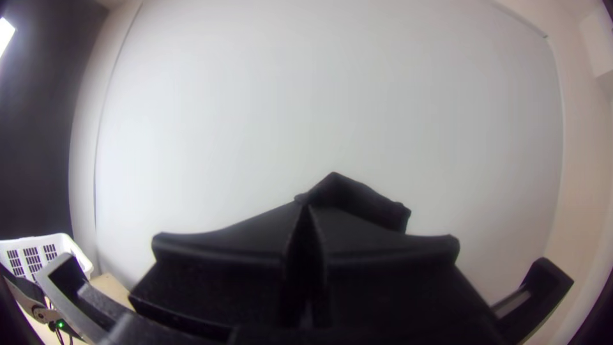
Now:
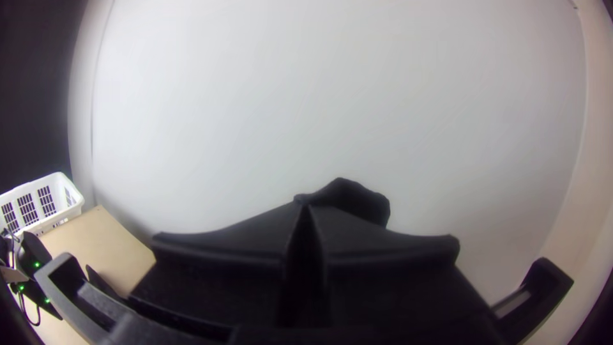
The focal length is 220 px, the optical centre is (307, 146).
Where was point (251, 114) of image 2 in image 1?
[244, 211]
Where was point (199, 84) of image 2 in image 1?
[197, 180]
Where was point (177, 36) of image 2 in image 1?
[173, 131]
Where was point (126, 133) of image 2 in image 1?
[130, 212]
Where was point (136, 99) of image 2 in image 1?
[139, 183]
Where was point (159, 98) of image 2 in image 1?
[161, 187]
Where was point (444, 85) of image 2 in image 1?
[411, 172]
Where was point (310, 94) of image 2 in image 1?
[293, 195]
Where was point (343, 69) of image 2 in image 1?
[319, 172]
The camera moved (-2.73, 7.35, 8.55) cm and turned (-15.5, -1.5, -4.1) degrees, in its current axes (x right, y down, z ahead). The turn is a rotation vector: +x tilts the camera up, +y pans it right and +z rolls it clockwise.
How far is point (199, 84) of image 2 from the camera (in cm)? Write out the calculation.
Match in image 1: (197, 180)
Lens distortion: too large to triangulate
Depth ≈ 46.4 cm
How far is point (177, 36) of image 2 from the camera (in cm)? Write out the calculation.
Match in image 1: (173, 131)
Lens distortion: too large to triangulate
Depth ≈ 46.3 cm
